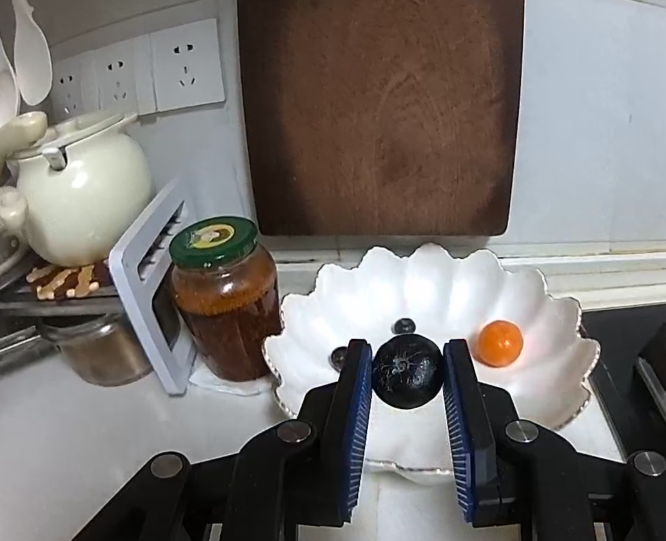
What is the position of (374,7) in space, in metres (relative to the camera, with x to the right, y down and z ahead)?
(0.029, -0.234, 0.325)

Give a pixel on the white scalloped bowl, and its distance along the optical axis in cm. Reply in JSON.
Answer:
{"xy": [555, 375], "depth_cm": 33.3}

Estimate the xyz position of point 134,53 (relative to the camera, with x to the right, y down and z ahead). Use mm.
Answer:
(-232, -231, 391)

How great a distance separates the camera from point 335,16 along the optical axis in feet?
1.097

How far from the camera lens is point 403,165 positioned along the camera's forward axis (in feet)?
1.317

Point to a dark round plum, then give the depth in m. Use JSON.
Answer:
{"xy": [407, 371], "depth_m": 0.115}

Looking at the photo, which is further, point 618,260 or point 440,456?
point 618,260

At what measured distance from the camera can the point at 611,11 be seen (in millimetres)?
302

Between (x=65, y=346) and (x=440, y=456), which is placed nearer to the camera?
(x=440, y=456)

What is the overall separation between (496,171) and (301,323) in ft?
0.794

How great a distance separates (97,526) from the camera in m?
0.057

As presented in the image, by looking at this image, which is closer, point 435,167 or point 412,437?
point 412,437

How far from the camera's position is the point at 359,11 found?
329 mm

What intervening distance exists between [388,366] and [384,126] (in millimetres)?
314

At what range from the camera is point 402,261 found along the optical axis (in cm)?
46.8

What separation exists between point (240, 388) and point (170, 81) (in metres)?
0.327

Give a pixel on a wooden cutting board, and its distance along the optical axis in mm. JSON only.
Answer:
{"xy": [381, 50], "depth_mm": 346}

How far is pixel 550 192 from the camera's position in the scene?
16.74 inches

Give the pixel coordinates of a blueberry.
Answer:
[405,326]

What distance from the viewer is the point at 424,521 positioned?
0.890 ft

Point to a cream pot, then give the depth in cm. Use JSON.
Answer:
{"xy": [80, 188], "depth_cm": 33.3}

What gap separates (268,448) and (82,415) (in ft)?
1.385

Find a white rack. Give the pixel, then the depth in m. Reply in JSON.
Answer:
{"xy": [153, 286], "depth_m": 0.360}
